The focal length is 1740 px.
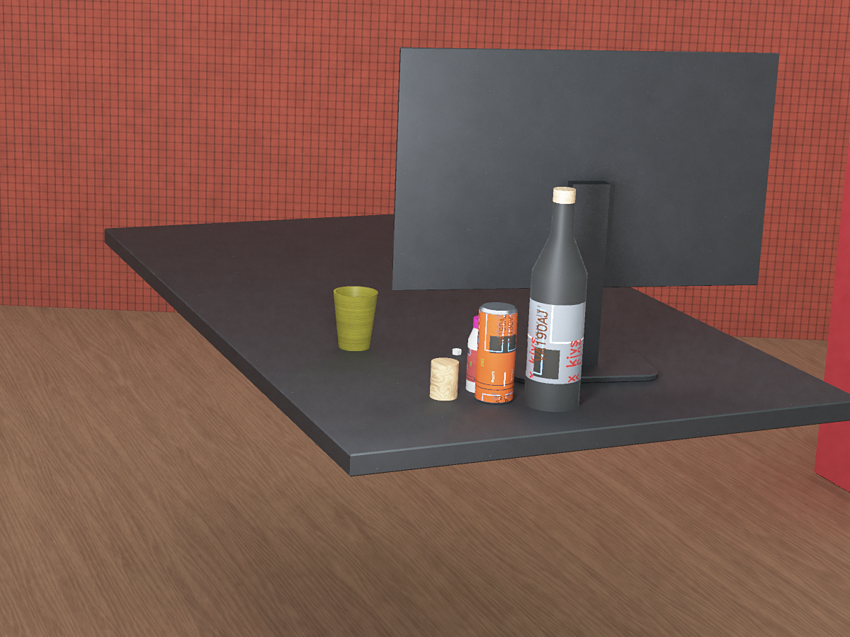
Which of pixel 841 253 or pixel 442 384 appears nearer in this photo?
pixel 442 384

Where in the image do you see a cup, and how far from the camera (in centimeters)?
(355, 316), 258.2 centimeters

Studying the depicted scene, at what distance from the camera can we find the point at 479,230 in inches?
97.72

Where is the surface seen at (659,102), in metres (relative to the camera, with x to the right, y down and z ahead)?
(0.336, -0.310, 2.487)

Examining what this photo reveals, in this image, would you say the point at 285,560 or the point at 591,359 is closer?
the point at 591,359

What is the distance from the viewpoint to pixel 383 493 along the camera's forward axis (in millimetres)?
4001

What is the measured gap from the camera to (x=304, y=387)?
2423 mm

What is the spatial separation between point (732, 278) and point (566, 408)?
0.389 m

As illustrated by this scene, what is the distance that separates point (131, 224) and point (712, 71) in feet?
10.353

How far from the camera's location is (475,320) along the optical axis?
2413 millimetres

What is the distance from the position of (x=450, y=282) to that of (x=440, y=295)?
44.9cm

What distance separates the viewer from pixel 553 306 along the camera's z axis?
232.4cm

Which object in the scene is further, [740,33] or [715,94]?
[740,33]

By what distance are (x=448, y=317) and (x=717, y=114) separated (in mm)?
568

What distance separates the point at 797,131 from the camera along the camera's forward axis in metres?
5.247

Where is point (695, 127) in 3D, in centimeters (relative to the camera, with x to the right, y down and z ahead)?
(39.1, -27.7, 250.9)

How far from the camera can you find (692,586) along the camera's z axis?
11.700 ft

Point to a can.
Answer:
[496,353]

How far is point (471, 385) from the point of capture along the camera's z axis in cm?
243.0
